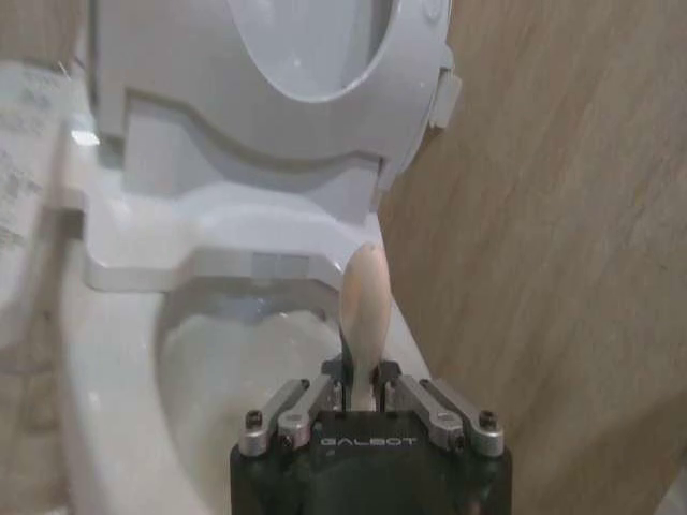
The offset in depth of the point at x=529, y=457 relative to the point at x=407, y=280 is -0.262 m.
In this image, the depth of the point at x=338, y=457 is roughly 0.115 m.
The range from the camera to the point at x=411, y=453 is 0.117 m.
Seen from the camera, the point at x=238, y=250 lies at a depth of 0.398 m.
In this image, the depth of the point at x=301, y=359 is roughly 0.477 m.
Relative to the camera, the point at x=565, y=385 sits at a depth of 0.552 m.
